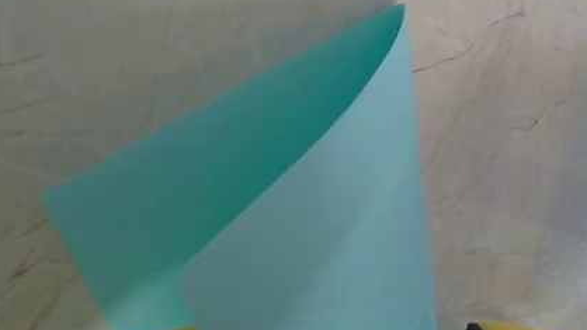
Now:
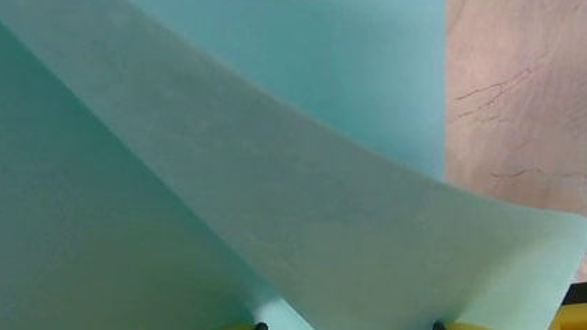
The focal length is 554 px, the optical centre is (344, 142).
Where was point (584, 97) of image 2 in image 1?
[519, 198]
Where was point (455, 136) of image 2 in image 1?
[433, 227]
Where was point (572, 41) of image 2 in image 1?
[508, 161]
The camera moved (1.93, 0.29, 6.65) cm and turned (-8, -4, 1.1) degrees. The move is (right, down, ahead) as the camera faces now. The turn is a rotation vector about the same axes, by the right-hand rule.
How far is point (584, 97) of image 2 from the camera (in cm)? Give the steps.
Same point in image 1: (519, 198)
Lens distortion: small
Without the rotation = (519, 198) rotated by (8, 4, -1.1) degrees = (562, 117)
Parallax in x = 562 - 584 = -22 px
Pixels from centre = 562 - 344 = 218 px
Depth = (focal length · move right - pixels from centre · move ahead) / parallax = (554 · 1.93 - 218 · 6.65) / (-22) = (1069.22 - 1449.7) / (-22) = -380.48 / (-22) = 17.3 cm
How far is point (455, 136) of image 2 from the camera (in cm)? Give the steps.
Same point in image 1: (433, 227)
Lens distortion: small
Without the rotation = (433, 227) rotated by (8, 4, -1.1) degrees = (473, 147)
Parallax in x = 473 - 455 = 18 px
Pixels from centre = 473 - 344 = 129 px
Depth = (focal length · move right - pixels from centre · move ahead) / parallax = (554 · 1.93 - 129 · 6.65) / 18 = (1069.22 - 857.85) / 18 = 211.37 / 18 = 11.7 cm
